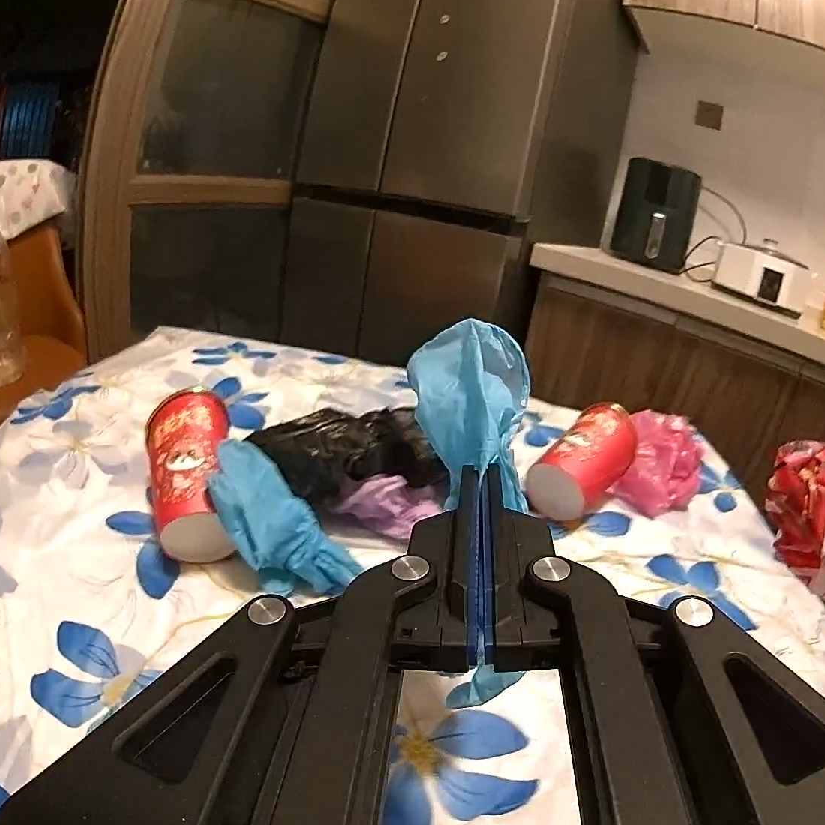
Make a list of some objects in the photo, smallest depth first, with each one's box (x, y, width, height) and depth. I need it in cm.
- red paper cup: [146, 388, 89, 175]; 21.8 cm
- black plastic bag: [247, 409, 201, 98]; 24.0 cm
- purple plastic bag: [331, 476, 111, 65]; 26.5 cm
- red paper cup: [526, 404, 112, 118]; 30.8 cm
- pink plastic bag: [609, 410, 93, 108]; 36.2 cm
- black air fryer: [610, 157, 91, 116]; 109.5 cm

